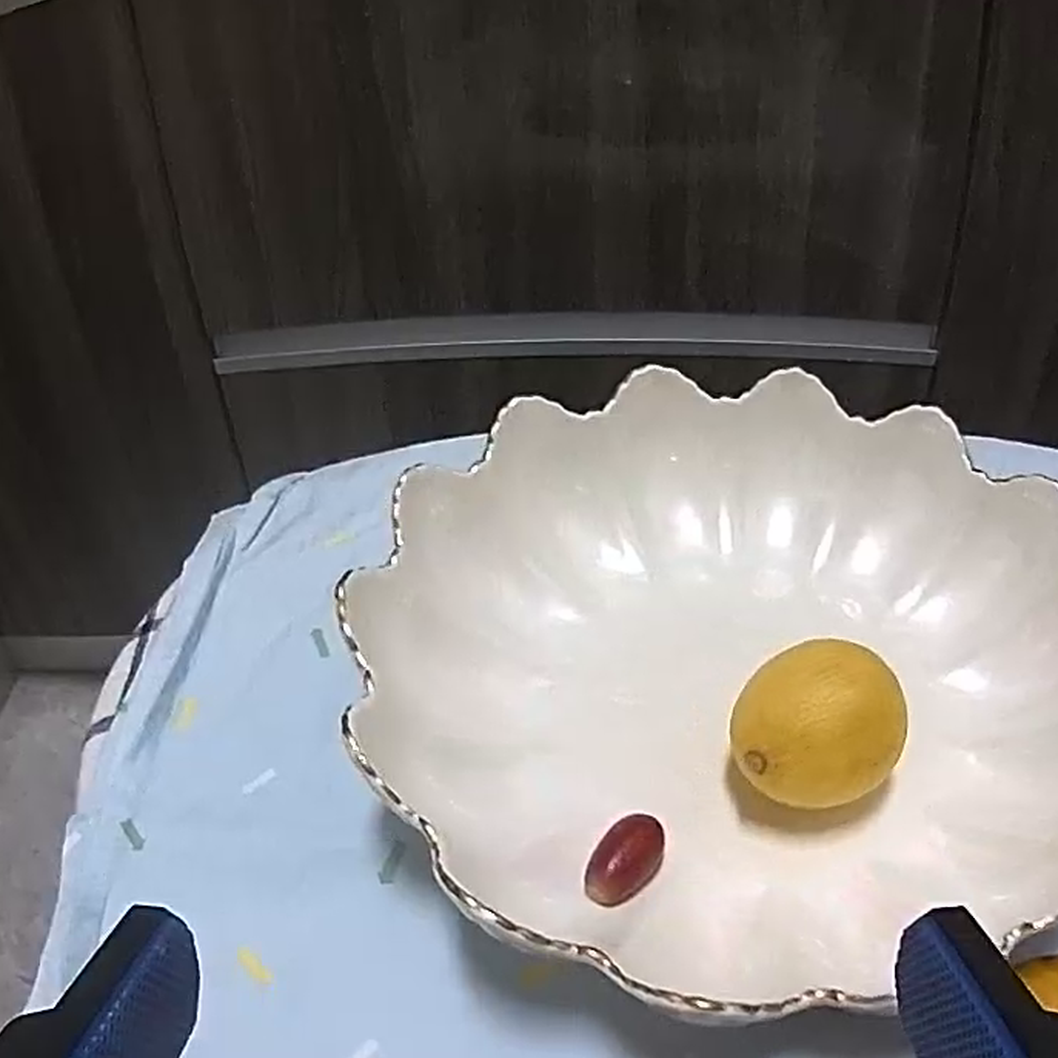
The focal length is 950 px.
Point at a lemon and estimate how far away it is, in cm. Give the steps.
Position in the image: (818, 726)
Opposite edges: (818, 639), (818, 809)
Apparent size = 809 - 639 = 170 px
Actual size ≈ 5.5 cm
Distance = focal length × actual size / apparent size = 950 × 5.5 / 170 = 30.7 cm
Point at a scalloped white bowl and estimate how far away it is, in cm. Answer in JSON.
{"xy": [561, 629], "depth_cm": 37.7}
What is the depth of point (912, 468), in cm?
37.7
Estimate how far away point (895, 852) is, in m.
0.303
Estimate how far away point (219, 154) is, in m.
0.588
